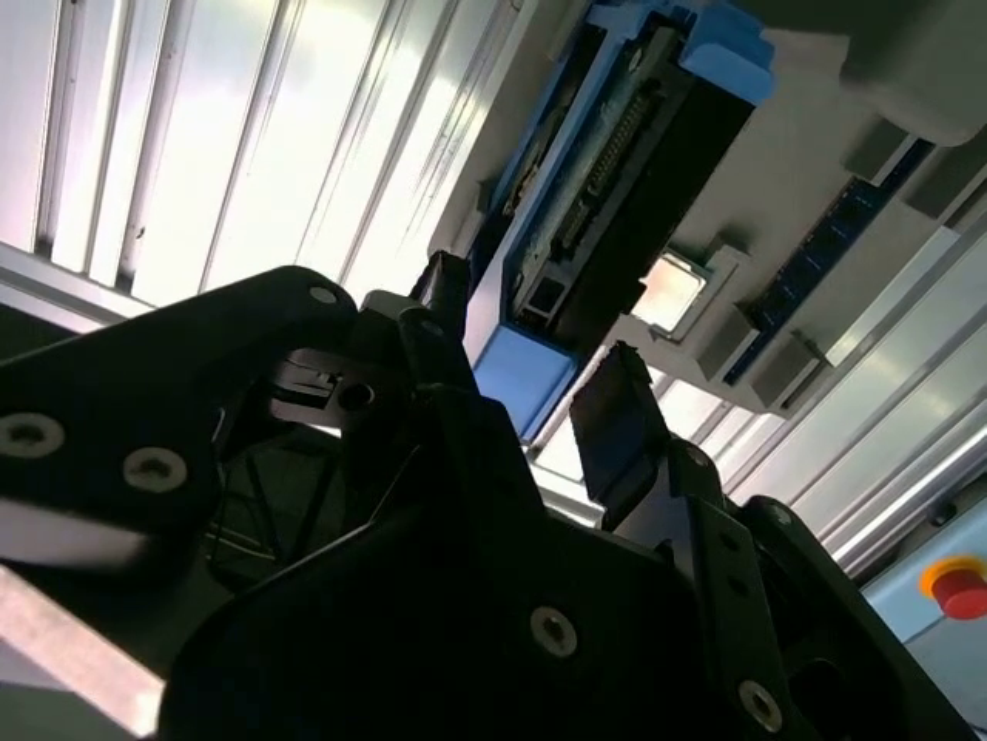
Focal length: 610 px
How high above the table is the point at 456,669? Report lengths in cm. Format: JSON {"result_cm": 24.9}
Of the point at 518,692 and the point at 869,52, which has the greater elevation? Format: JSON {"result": "point at 518,692"}
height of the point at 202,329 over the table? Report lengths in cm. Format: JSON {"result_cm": 21.3}
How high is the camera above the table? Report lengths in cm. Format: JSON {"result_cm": 28.6}
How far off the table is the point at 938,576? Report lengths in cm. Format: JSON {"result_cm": 3.8}
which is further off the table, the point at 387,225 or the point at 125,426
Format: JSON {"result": "point at 125,426"}
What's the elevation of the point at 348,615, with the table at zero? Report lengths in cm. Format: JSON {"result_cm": 24.6}
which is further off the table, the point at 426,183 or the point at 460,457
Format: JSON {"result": "point at 460,457"}
